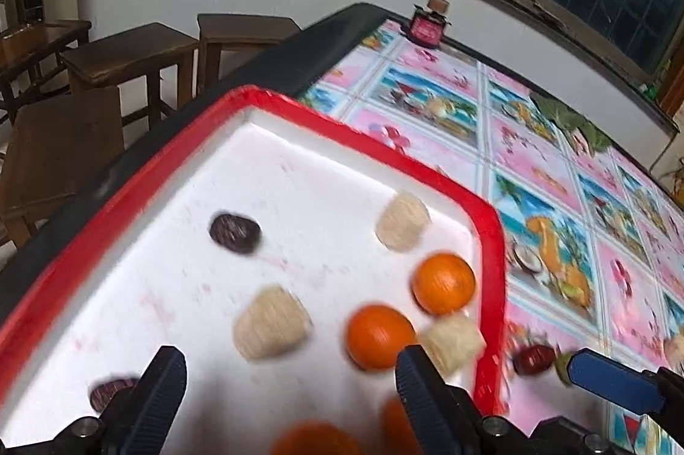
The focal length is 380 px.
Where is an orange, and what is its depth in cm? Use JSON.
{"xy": [442, 284], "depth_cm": 18.5}
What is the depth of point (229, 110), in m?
0.239
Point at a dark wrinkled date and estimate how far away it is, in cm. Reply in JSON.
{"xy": [239, 235], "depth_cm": 18.9}
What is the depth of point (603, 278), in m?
0.271
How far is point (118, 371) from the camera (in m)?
0.148
